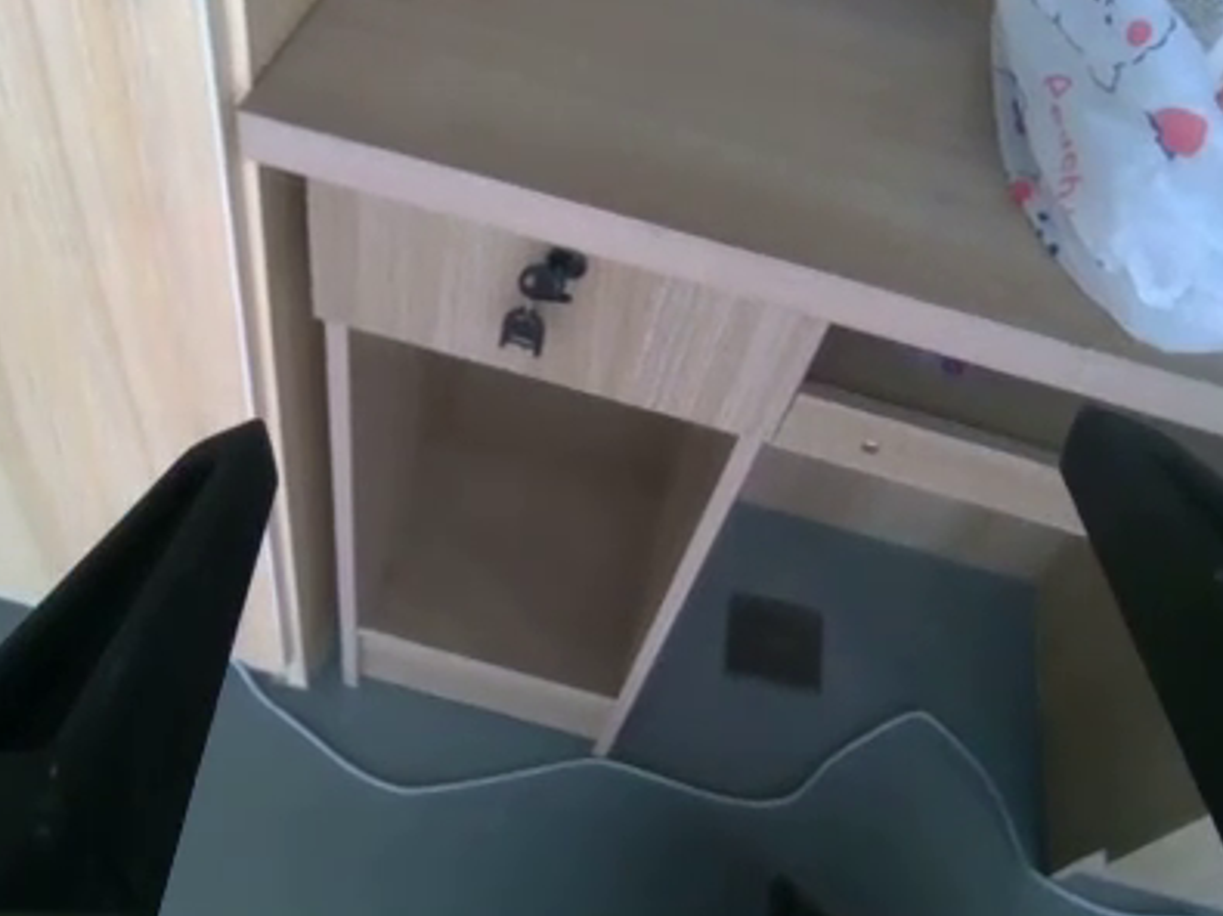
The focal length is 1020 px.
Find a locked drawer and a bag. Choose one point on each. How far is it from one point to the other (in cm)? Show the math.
Locked drawer: at (614, 332), depth: about 58.0 cm
Bag: at (1178, 230), depth: about 48.1 cm
Difference in the image plane: about 26.6 cm
Depth difference = 58.0 - 48.1 = 9.9 cm
Straight-line distance = sqrt(difference in the image plane^2 + depth difference^2) = sqrt(26.6^2 + 9.9^2) = 28.4 cm
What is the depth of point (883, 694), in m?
1.180
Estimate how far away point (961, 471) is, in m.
0.608
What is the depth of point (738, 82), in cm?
59.6
